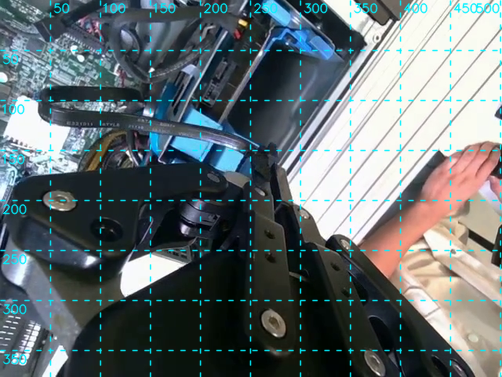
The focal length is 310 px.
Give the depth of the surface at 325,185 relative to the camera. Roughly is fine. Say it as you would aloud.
Forty-two centimetres.

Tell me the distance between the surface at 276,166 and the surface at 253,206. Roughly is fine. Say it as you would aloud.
Five centimetres.

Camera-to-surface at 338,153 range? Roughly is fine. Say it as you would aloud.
Forty centimetres.

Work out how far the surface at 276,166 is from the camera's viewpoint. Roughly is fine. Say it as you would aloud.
Fifteen centimetres.

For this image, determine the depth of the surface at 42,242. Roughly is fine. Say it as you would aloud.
Six centimetres.

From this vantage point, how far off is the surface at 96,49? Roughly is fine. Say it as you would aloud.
Twenty-seven centimetres.

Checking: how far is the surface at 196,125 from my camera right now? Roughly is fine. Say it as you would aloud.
Fifteen centimetres.

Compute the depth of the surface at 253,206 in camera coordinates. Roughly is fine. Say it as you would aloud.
Eleven centimetres.

